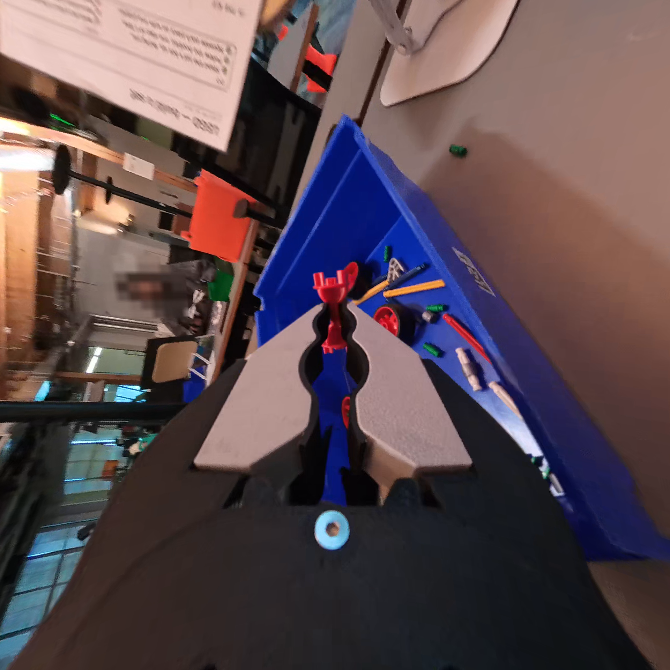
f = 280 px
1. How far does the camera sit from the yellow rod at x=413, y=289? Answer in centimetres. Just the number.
25.9
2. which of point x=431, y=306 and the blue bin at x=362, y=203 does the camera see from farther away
blue bin at x=362, y=203
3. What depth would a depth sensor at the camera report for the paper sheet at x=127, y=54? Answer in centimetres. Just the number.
24.2
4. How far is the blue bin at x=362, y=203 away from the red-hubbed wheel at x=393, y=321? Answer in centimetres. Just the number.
12.1
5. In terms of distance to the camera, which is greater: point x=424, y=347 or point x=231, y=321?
point x=231, y=321
